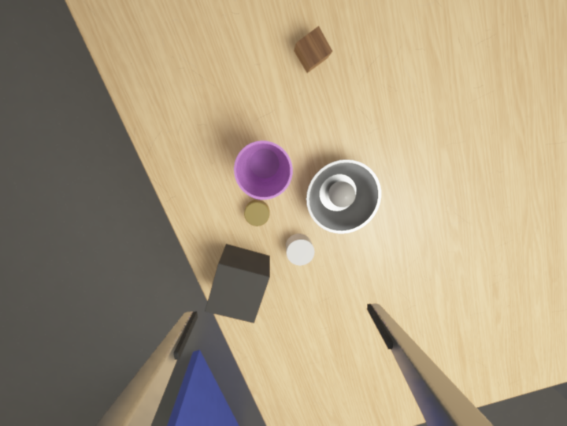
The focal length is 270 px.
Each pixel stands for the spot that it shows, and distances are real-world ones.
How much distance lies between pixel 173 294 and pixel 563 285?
59.16 inches

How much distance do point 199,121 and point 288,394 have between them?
57.2 cm

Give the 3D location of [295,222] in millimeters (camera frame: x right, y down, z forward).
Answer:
(21, 16, 471)

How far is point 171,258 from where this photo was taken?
1.397 meters

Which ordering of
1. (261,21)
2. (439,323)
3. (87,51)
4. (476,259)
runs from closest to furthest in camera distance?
(261,21) → (476,259) → (439,323) → (87,51)

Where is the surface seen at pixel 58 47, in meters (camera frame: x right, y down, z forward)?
(-0.927, -0.680, 1.111)

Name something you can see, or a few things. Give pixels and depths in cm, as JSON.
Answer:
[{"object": "box", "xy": [239, 284], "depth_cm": 41.2}, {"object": "block", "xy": [313, 50], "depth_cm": 36.5}, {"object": "cylinder", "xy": [257, 212], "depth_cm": 44.2}, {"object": "bowl", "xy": [357, 209], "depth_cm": 45.6}, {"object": "ball", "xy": [342, 194], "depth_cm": 41.4}, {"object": "cup", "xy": [263, 170], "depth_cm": 43.9}]

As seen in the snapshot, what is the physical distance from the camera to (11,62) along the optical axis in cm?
111.8

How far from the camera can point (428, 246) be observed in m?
0.498

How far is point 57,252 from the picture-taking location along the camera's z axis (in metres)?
1.357

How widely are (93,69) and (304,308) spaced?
4.300 ft

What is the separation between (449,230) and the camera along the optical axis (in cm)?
49.1

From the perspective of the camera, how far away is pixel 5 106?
1.162 metres

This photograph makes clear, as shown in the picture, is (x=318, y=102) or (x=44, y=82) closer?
(x=318, y=102)

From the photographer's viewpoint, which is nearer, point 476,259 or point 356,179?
point 356,179

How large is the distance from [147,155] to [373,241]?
41.0 centimetres

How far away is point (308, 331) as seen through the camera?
537 mm

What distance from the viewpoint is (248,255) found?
459mm
